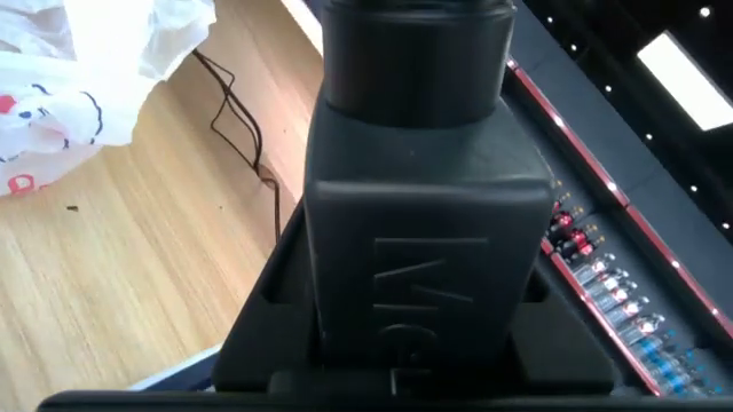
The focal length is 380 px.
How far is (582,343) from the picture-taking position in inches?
2.82

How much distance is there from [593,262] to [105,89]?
75.91 inches

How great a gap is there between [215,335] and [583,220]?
6.270 feet

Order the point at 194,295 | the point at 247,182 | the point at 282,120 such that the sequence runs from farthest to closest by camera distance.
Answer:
1. the point at 282,120
2. the point at 247,182
3. the point at 194,295

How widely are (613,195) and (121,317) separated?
1970 mm

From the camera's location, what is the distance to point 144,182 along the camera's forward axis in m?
0.297

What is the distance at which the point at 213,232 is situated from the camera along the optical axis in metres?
0.330

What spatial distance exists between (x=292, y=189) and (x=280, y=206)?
0.063 meters

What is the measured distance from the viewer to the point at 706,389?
5.211 ft

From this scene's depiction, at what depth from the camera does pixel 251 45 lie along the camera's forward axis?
547 millimetres

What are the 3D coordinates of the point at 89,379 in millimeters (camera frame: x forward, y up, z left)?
(180, -84, 133)

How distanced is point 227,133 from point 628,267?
193.8 cm

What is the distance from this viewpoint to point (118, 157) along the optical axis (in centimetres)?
28.8

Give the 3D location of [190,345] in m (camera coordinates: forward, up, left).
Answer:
(0.238, -0.088, 0.111)

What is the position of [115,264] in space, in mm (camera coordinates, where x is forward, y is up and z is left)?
(228, -36, 152)

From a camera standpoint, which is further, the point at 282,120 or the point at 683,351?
the point at 683,351

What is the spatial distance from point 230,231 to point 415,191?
12.96 inches

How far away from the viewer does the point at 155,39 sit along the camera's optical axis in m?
0.249

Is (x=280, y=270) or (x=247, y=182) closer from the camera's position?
(x=280, y=270)

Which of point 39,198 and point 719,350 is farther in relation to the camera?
point 719,350

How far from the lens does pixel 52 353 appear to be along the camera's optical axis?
17.3cm

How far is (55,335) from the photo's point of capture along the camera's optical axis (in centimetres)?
17.8

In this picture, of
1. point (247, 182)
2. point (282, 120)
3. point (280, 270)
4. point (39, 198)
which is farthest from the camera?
point (282, 120)
